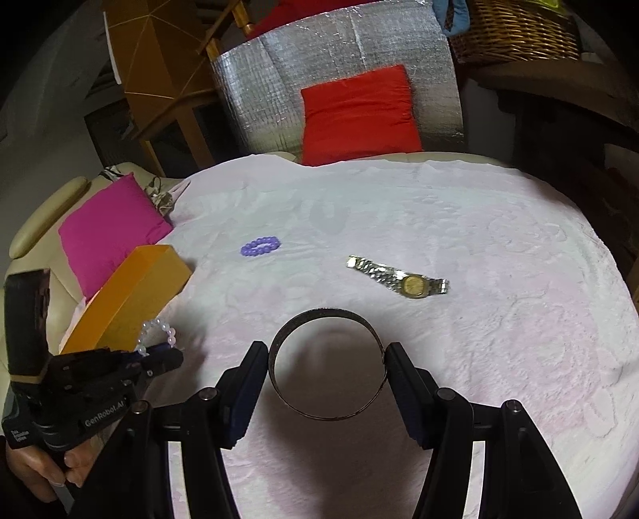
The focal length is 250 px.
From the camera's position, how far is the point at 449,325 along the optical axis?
0.602 ft

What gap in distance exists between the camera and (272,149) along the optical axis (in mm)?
1033

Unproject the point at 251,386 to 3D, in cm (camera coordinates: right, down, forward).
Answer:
(-2.8, 4.1, 8.7)

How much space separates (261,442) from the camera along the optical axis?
0.152 metres

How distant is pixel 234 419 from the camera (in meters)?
0.067

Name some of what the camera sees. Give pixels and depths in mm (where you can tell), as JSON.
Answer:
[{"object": "orange box", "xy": [132, 295], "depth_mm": 264}, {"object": "gold-faced wristwatch", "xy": [399, 277], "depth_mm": 237}, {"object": "magenta cushion", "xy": [112, 227]}, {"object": "thin metal bangle", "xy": [326, 315]}, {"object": "red cushion", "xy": [359, 116], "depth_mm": 666}, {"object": "purple bead bracelet", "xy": [260, 244]}]

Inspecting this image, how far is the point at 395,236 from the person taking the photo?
0.284 metres

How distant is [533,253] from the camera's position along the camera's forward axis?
0.661 feet

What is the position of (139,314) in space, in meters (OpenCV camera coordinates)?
(-0.260, 0.047, 0.276)

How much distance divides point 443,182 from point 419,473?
1.331 ft

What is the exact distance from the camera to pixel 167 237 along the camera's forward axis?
58.3 centimetres

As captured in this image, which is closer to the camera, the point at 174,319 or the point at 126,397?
the point at 126,397

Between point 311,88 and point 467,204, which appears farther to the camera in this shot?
point 311,88

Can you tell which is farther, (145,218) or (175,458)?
(145,218)

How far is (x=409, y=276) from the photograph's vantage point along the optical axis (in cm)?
23.5

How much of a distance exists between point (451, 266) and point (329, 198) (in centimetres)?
25.6

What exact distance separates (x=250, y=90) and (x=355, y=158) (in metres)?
0.650

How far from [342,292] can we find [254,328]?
9.5 cm
